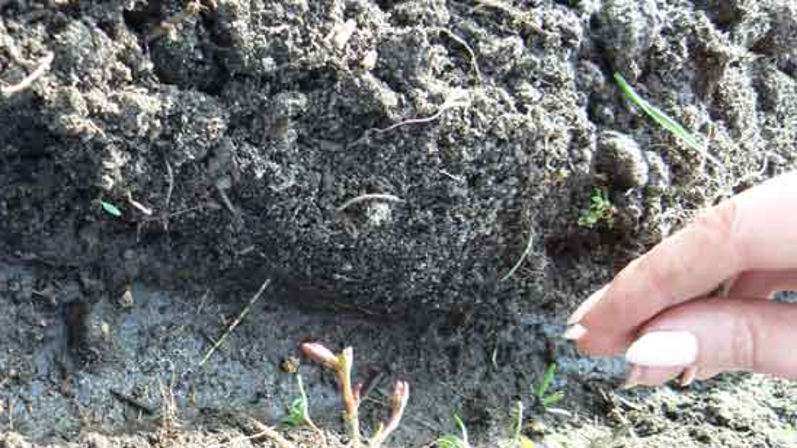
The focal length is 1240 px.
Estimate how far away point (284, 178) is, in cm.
22.6
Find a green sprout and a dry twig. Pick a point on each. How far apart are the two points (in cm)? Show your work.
Green sprout: pixel (662, 118), depth ≈ 25.4 cm
Dry twig: pixel (234, 323), depth ≈ 23.9 cm
Gap across the image ≈ 9.6 cm
Depth gap = 25.4 - 23.9 = 1.5 cm
Total distance = sqrt(gap across the image^2 + depth gap^2) = sqrt(9.6^2 + 1.5^2) = 9.7 cm
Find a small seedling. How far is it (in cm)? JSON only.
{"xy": [354, 437], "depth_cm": 22.3}
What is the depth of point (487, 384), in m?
0.260
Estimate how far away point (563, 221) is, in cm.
25.6
